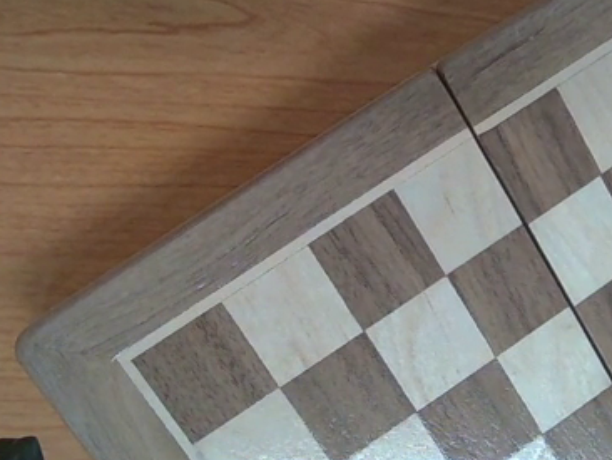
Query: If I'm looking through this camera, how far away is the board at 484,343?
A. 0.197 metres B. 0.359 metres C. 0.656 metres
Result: A. 0.197 metres
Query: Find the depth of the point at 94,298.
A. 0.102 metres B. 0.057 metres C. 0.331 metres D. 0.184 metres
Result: D. 0.184 metres
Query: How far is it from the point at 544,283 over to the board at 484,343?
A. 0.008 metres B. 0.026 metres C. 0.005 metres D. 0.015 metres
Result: B. 0.026 metres
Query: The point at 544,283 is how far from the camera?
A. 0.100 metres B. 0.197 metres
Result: B. 0.197 metres
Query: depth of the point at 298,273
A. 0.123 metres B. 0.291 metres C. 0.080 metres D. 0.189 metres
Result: D. 0.189 metres
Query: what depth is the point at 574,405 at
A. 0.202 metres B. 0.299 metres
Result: A. 0.202 metres
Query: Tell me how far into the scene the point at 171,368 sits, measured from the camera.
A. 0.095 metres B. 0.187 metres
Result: B. 0.187 metres
